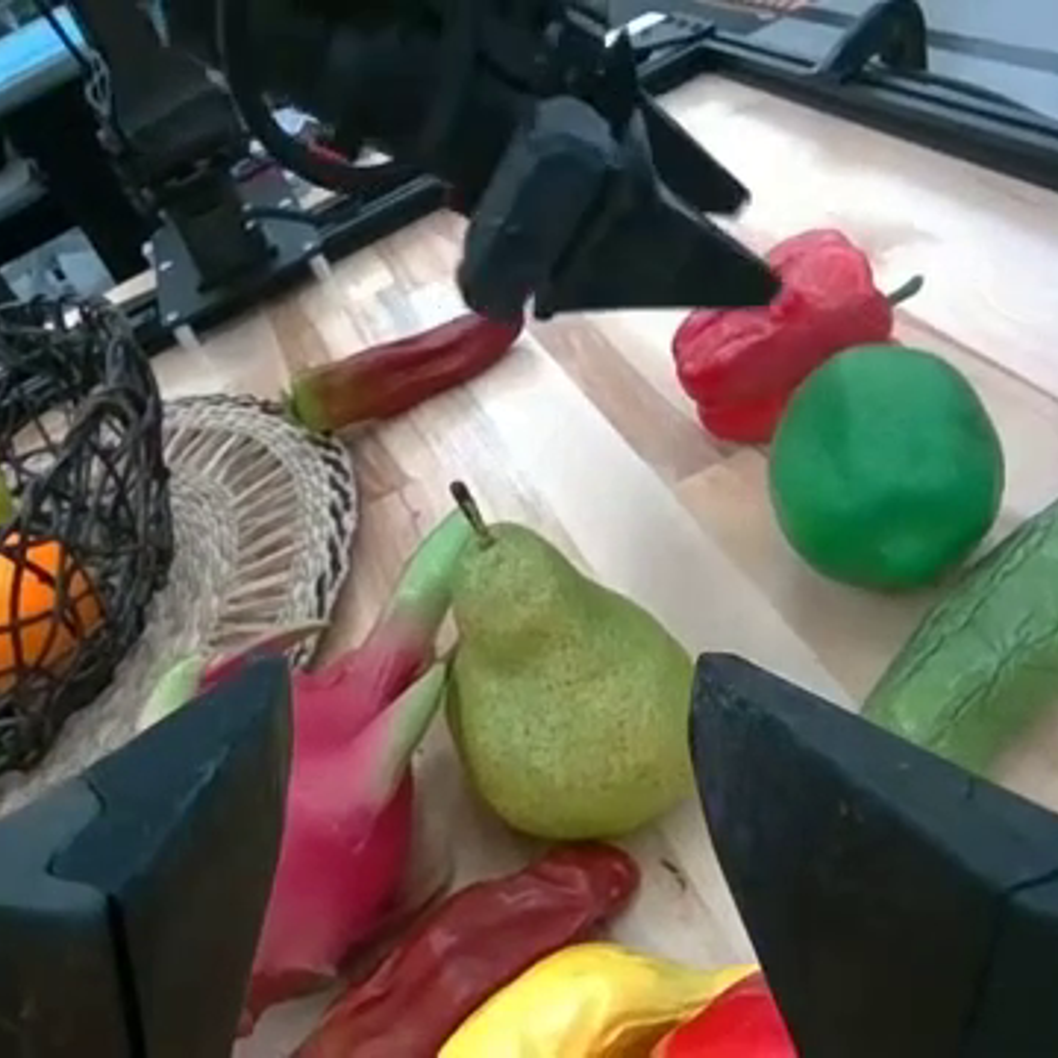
Operator: Which of the green cucumber at [1012, 633] or the pear at [574, 671] would come nearer the other if slid rightward in the camera's view?
[a] the pear [b] the green cucumber
Robot: a
Operator: Discarding the one that sits higher in the picture, which of the round green fruit at [886, 445] or the pear at [574, 671] is kept?
[a] the pear [b] the round green fruit
Robot: a
Operator: Which image half, left or right, should the arm drop a lid in so it is on the other side from the green cucumber at [1012, 633]?
[a] left [b] right
Robot: a
Operator: Which side edge of the image is the pear at [574, 671] not nearer to than the round green fruit at [886, 445], right or left?
[a] left [b] right
Robot: b
